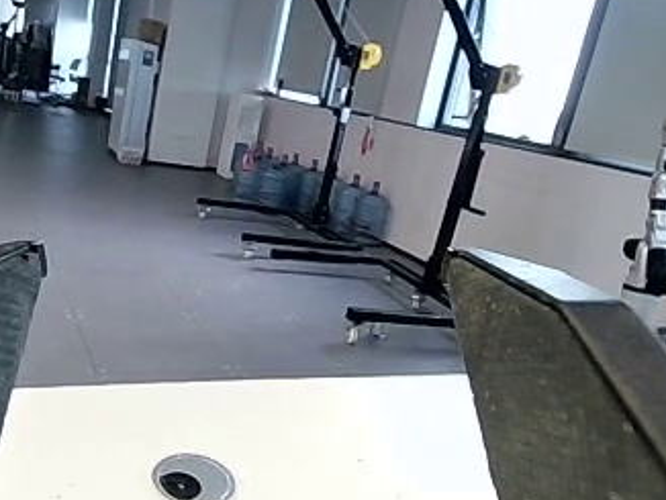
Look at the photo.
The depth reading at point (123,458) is 434 millimeters.
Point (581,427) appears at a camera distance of 69 millimeters.
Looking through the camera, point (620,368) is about 67 millimeters away.
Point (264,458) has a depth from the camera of 477 millimeters.
